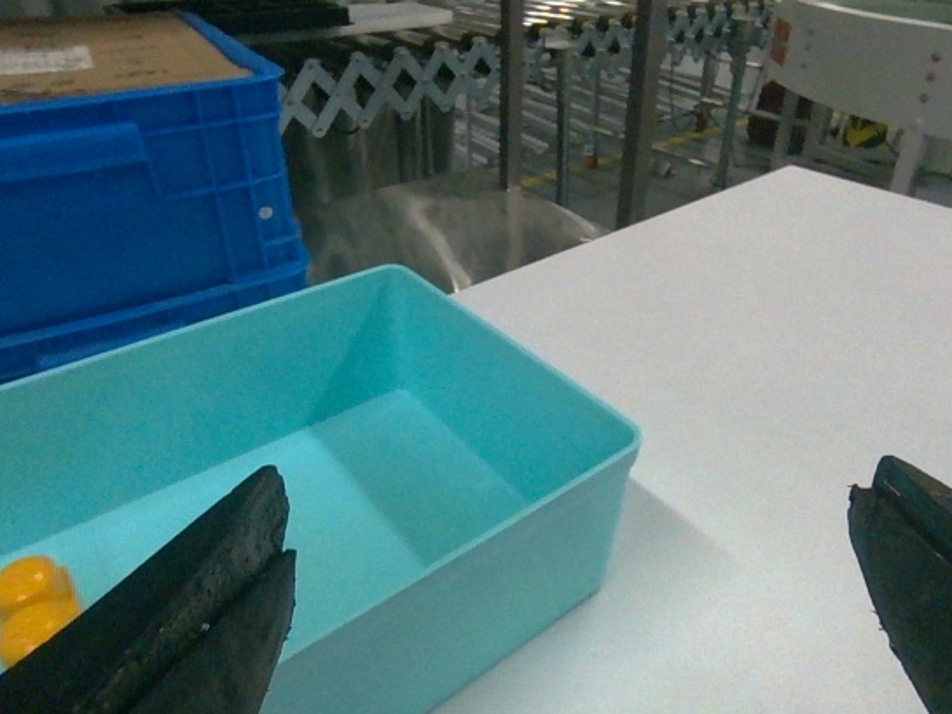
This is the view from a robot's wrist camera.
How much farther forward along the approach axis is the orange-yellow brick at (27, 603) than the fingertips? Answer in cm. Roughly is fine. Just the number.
13
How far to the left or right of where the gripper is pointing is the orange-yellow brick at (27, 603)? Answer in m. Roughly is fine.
0.23 to the left
